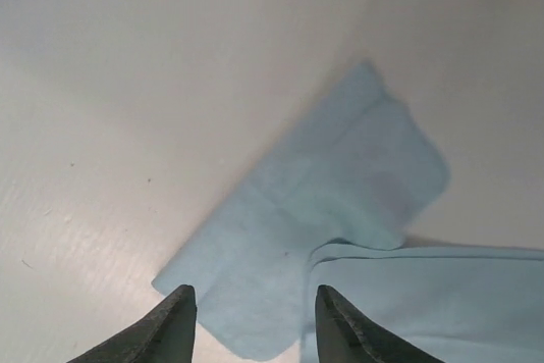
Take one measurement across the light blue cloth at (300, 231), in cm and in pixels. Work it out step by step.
Real size ≈ 13.2 cm
Edge pixels: (205, 327), (412, 121)
Size in the image = √((412 − 205)² + (327 − 121)²) = 292 px
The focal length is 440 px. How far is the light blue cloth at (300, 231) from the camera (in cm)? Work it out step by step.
Depth = focal length × real size ÷ size in the image = 440 × 13.2 ÷ 292 = 19.9 cm
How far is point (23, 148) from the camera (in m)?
0.20
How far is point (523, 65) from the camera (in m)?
0.18
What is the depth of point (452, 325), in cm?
20.0
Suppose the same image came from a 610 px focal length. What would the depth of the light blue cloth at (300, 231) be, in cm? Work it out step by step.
Depth = focal length × real size ÷ size in the image = 610 × 13.2 ÷ 292 = 27.6 cm
